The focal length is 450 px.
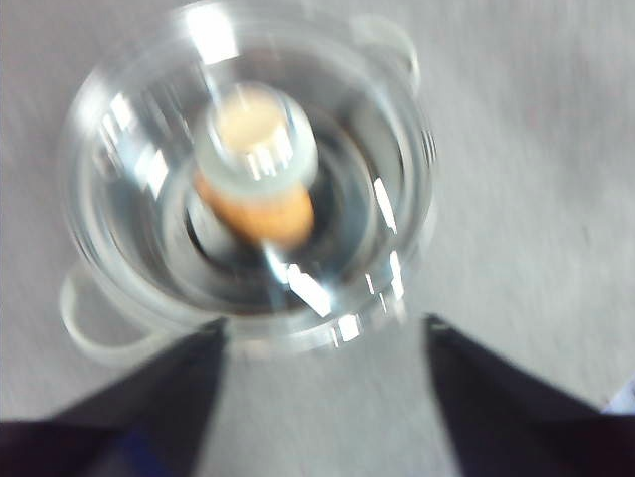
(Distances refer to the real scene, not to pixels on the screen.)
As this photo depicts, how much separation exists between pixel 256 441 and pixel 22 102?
1.298 ft

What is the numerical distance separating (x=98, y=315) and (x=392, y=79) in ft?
1.066

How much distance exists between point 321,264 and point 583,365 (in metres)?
0.265

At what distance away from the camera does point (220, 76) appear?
34.3 cm

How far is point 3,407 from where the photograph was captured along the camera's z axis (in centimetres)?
39.6

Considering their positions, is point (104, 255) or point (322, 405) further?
point (322, 405)

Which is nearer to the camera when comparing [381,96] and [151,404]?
[151,404]

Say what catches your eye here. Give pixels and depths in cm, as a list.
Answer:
- lid (126, 169): 32.8 cm
- golden-brown potato (273, 213): 29.9 cm

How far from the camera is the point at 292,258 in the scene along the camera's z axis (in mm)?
381

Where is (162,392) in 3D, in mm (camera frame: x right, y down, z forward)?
(-30, 30, 90)

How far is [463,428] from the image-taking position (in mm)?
104

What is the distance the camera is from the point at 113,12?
0.478m

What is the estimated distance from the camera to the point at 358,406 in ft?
1.332

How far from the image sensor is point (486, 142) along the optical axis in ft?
1.533

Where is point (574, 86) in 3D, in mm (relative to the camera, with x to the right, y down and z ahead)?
(274, -162, 484)

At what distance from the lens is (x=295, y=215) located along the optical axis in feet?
1.066

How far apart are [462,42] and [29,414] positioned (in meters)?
0.550

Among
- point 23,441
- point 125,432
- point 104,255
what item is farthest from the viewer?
point 104,255
